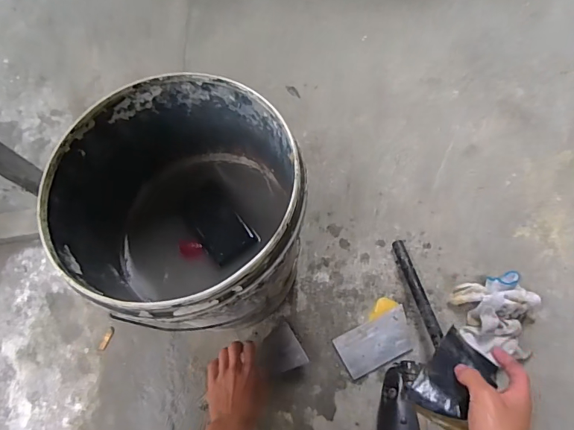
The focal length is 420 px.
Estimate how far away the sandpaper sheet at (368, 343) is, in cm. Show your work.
Edges: (341, 361), (409, 327)
True size ≈ 13.7 cm
Size in the image = √((409 − 341)² + (361 − 327)²) = 76 px
Distance = focal length × true size ÷ size in the image = 420 × 13.7 ÷ 76 = 75.7 cm
